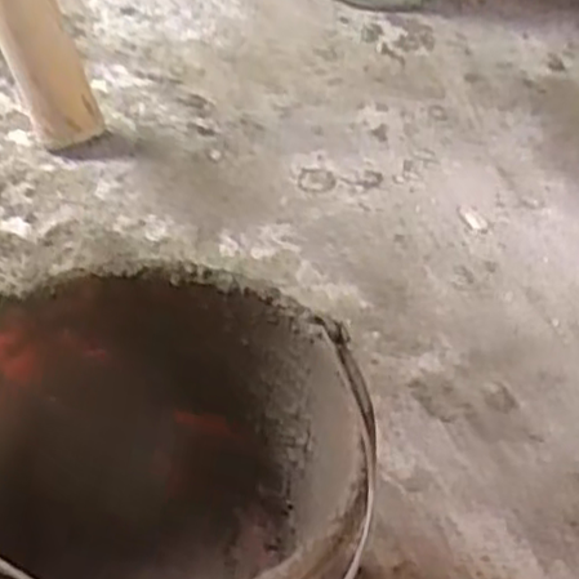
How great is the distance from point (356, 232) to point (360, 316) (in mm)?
107

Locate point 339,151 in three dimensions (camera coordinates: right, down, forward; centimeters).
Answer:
(5.3, -13.7, 90.2)

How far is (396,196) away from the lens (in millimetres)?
838

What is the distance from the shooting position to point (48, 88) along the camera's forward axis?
0.869 meters

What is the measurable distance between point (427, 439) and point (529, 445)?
7.7cm

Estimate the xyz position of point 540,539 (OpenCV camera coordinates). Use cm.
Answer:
(17.4, 17.2, 56.7)

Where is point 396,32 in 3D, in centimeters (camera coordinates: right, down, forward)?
(13.1, -30.2, 107.9)

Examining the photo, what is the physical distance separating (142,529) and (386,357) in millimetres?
243

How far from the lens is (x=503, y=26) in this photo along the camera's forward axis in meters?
1.069

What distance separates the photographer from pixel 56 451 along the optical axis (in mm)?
540

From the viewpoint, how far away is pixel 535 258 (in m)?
0.773

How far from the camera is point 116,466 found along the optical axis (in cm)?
56.2

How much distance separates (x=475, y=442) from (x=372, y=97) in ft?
1.517

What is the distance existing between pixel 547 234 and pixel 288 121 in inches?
11.74

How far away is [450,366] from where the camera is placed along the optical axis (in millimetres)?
681

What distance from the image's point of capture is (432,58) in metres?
1.032

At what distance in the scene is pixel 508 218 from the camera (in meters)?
0.815
